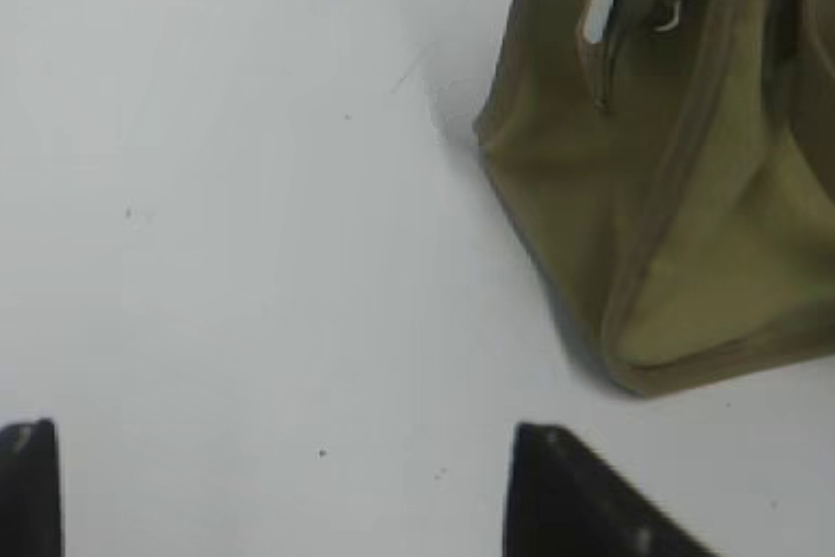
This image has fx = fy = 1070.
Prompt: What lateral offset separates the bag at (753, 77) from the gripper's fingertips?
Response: Estimate: 14.3 cm right.

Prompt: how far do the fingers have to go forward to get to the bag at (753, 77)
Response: 21.5 cm more.

